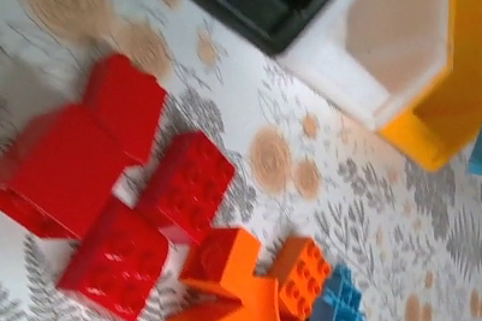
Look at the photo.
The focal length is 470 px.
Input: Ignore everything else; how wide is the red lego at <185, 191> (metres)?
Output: 0.035
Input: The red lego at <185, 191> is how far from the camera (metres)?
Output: 0.220
